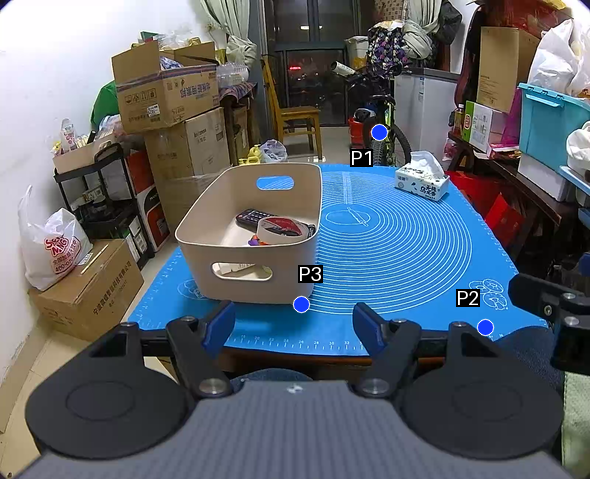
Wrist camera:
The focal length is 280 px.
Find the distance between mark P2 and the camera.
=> It's 13.0 inches away.
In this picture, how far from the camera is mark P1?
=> I'd say 49.2 inches.
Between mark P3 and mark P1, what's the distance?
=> Close to 44.4 inches.
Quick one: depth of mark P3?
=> About 16.0 inches.
